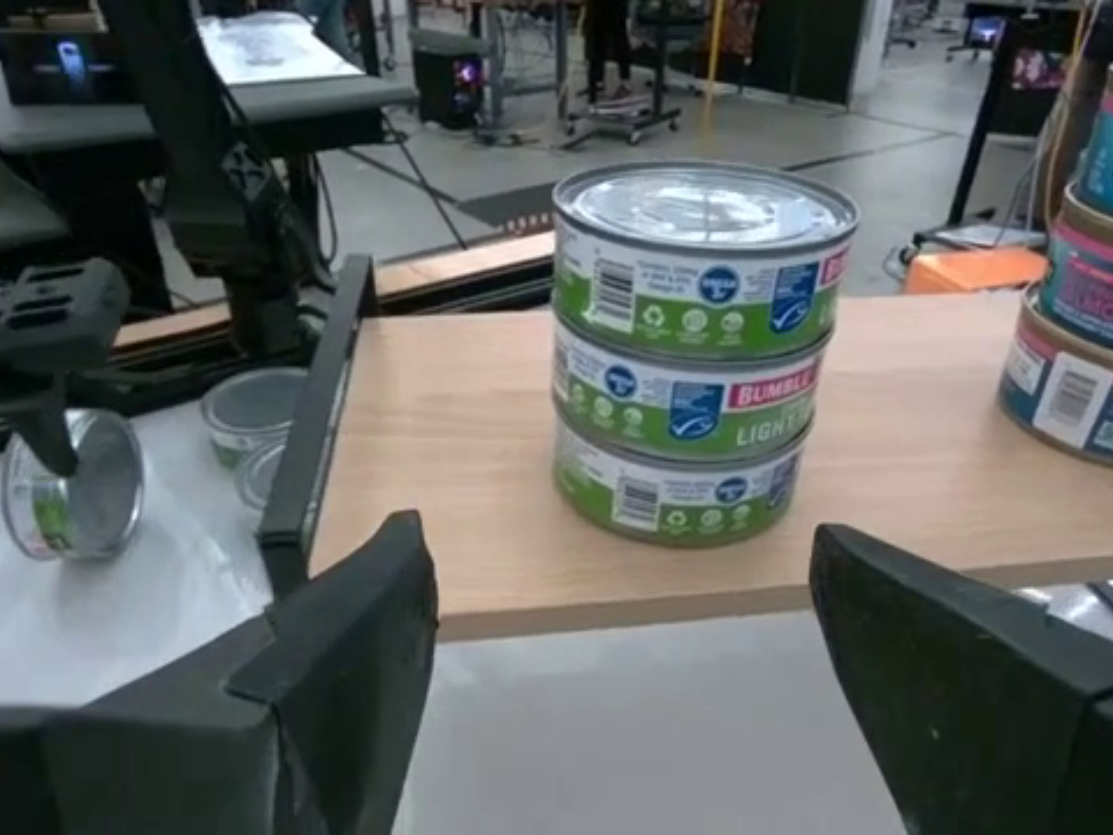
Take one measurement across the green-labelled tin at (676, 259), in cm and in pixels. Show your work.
Actual size ≈ 7.7 cm
Edges: (555, 259), (845, 259)
Size in pixels = 845 − 555 = 290 px
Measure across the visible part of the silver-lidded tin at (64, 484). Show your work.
Actual size ≈ 7.4 cm
Edges: (3, 484), (142, 484)
Size in pixels = 142 − 3 = 139 px
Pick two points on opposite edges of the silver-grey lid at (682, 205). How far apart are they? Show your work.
Actual size ≈ 8.5 cm
Edges: (559, 205), (852, 205)
Size in pixels = 852 − 559 = 293 px
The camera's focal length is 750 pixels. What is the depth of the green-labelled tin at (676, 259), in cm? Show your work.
Distance from the camera = focal length × actual size / size in pixels = 750 × 7.7 / 290 = 19.9 cm
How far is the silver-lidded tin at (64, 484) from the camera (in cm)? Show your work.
Distance from the camera = focal length × actual size / size in pixels = 750 × 7.4 / 139 = 39.9 cm
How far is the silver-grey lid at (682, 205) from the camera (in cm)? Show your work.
Distance from the camera = focal length × actual size / size in pixels = 750 × 8.5 / 293 = 21.8 cm
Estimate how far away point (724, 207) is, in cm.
21.4
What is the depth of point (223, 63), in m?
0.98
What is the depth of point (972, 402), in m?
0.31
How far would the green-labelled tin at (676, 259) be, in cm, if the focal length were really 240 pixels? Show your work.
Distance from the camera = focal length × actual size / size in pixels = 240 × 7.7 / 290 = 6.4 cm
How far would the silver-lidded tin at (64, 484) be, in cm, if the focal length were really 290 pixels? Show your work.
Distance from the camera = focal length × actual size / size in pixels = 290 × 7.4 / 139 = 15.4 cm
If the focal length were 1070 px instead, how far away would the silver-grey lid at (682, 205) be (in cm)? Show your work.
Distance from the camera = focal length × actual size / size in pixels = 1070 × 8.5 / 293 = 31.0 cm
